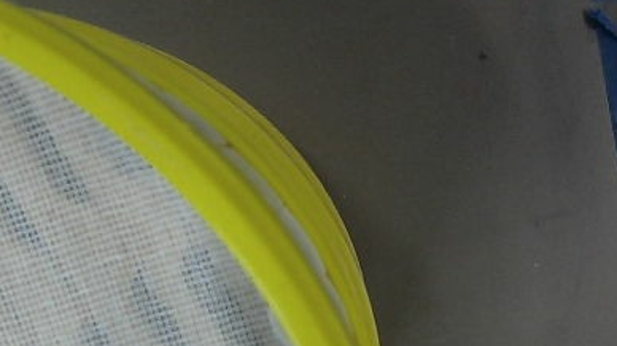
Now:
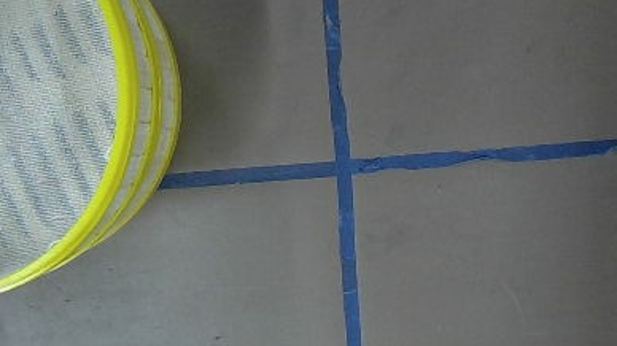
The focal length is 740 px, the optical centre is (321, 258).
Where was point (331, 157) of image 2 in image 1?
out of view
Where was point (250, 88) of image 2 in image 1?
[488, 265]
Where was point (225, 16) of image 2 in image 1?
[428, 148]
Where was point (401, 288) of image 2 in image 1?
out of view
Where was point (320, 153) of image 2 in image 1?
out of view
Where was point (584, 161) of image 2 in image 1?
out of view
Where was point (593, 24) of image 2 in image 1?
out of view
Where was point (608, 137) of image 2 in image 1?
out of view
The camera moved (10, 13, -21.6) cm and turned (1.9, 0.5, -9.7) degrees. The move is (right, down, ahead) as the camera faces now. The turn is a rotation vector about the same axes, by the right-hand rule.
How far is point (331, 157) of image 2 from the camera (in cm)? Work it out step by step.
Same point in image 1: out of view, so can't triangulate
Depth ≈ 48.3 cm
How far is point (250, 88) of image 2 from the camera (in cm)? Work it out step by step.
Same point in image 1: (488, 265)
Lens distortion: small
Without the rotation = (488, 265) rotated by (-1.9, -0.5, 9.7) degrees = (476, 317)
Disparity in y = 317 - 88 = 229 px
Pixels from centre = 317 - 258 = 59 px
Depth = (focal length * move down - pixels from centre * move ahead) / disparity = (740 * 13 - 59 * (-21.6)) / 229 = (9620 - (-1274.4)) / 229 = 10894.4 / 229 = 47.6 cm
